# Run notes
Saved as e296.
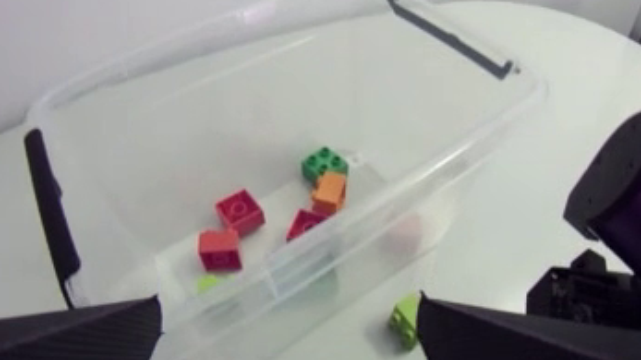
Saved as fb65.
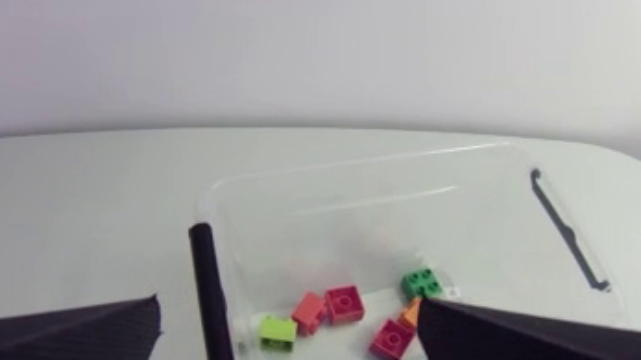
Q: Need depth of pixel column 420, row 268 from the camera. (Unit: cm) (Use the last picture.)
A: It's 41.5 centimetres away.
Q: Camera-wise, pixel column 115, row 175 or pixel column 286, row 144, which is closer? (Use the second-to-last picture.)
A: The nearer one is pixel column 115, row 175.
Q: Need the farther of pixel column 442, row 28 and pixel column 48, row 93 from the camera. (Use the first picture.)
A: Pixel column 442, row 28 is more distant.
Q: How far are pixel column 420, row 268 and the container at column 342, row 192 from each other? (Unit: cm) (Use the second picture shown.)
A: Best guess: 16.2 centimetres.
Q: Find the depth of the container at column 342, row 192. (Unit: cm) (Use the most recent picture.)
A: Depth: 30.6 centimetres.
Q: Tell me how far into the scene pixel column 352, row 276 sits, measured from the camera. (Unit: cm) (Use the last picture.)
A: Somewhere near 38.4 centimetres.
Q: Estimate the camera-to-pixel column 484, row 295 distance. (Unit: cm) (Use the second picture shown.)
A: I'd estimate 43.4 centimetres.
